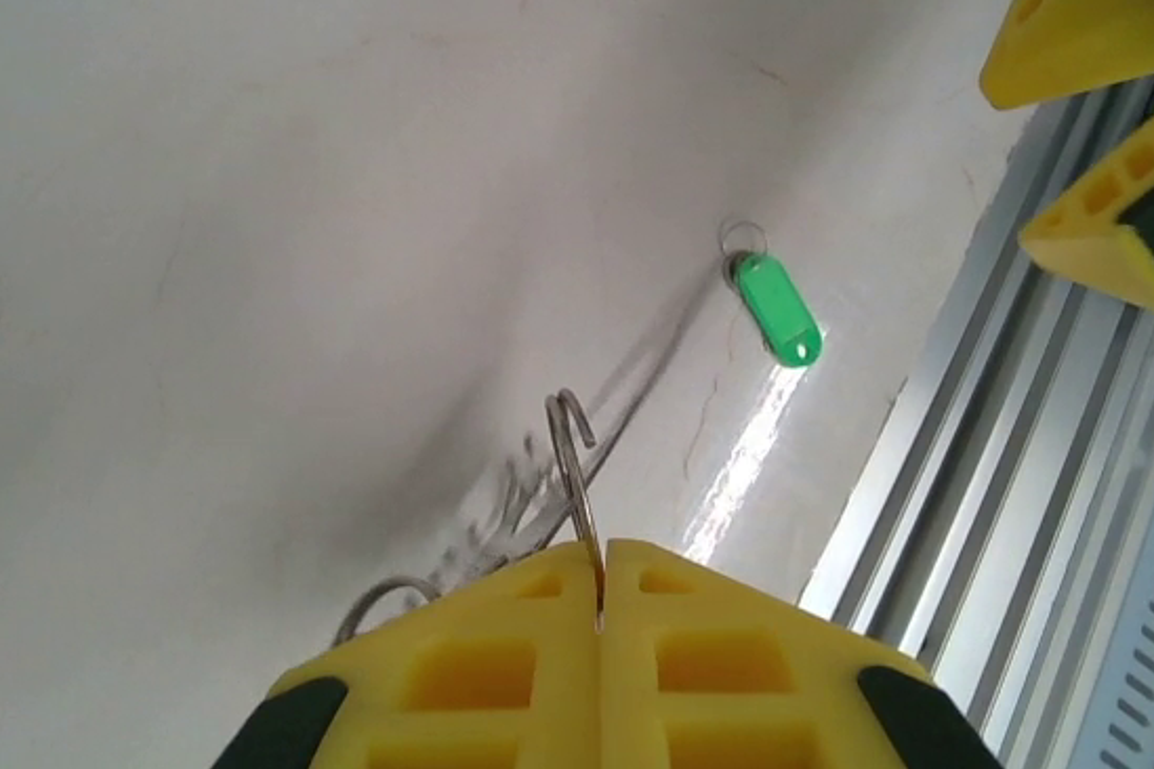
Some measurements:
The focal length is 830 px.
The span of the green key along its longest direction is 0.05 m.
